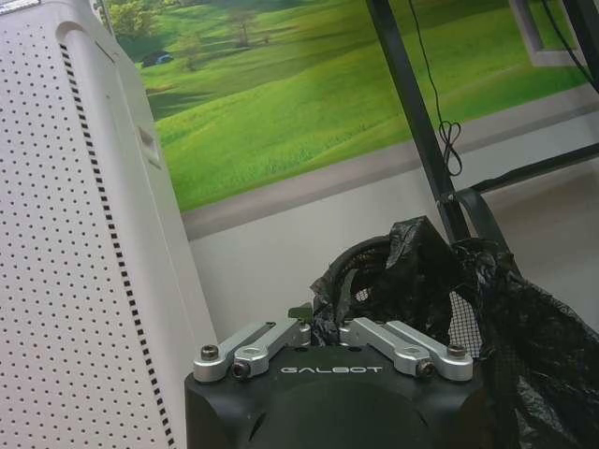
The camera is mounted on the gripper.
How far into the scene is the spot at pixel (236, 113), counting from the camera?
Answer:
42.0 in
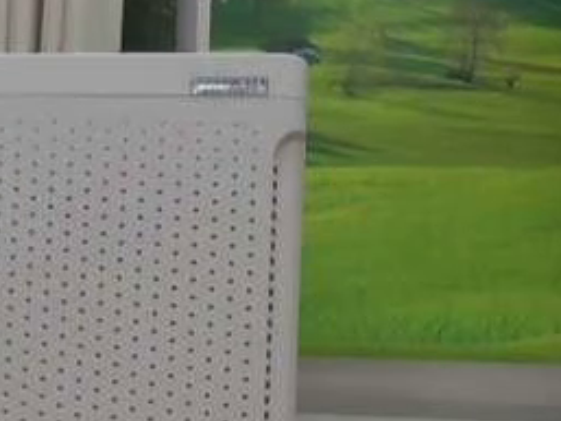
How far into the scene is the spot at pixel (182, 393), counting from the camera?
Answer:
30.2 in
